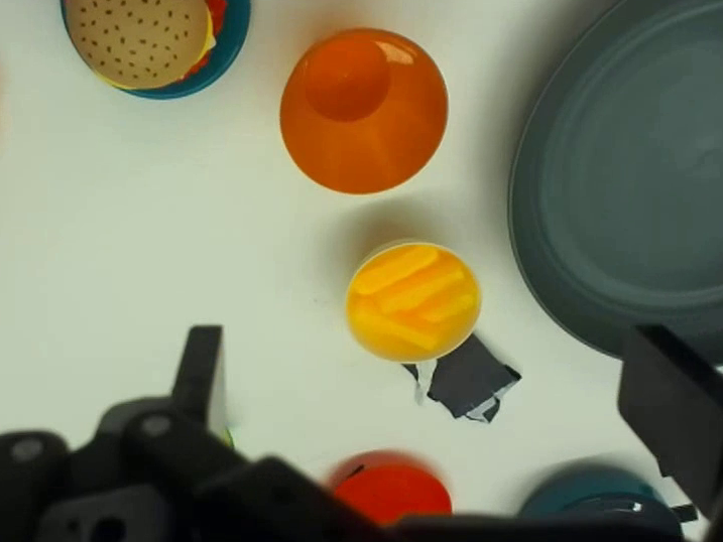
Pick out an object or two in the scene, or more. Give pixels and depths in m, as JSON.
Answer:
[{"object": "plate", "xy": [718, 162], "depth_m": 0.464}, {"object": "orange cup", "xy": [370, 126], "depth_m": 0.407}, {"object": "yellow sticks", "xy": [412, 300], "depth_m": 0.441}]

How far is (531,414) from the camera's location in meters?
0.542

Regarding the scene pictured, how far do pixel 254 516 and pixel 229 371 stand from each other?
41.7 cm

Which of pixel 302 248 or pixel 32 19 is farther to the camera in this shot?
pixel 302 248

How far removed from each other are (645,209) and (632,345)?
33.3 centimetres

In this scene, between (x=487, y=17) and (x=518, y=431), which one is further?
(x=518, y=431)

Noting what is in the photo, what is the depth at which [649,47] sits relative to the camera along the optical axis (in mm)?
421

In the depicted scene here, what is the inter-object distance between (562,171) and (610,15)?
3.66 inches

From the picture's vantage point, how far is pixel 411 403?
0.525m

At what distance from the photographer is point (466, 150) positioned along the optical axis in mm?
442

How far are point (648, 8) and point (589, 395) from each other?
26.3 centimetres

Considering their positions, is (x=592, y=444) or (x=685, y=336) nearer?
(x=685, y=336)

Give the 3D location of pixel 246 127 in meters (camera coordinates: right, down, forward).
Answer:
(-0.066, -0.082, 0.417)

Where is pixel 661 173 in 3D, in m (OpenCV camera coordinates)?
(0.176, -0.058, 0.462)

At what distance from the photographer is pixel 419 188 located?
45.0 centimetres

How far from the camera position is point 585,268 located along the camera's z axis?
1.555ft

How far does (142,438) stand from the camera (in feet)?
0.360

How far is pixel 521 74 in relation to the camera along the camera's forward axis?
425 millimetres
